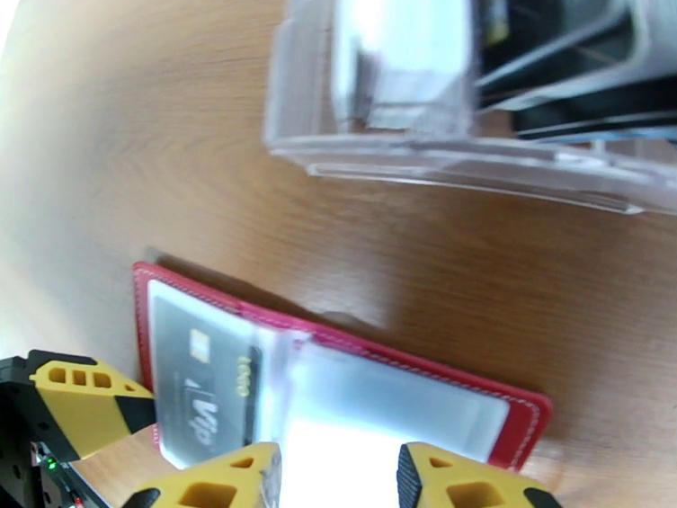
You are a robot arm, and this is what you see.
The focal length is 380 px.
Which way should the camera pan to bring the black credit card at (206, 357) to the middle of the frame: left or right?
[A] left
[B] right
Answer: [A]
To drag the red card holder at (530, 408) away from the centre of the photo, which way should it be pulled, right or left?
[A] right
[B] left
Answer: [A]
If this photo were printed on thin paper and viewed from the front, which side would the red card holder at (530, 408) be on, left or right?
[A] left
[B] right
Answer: [B]
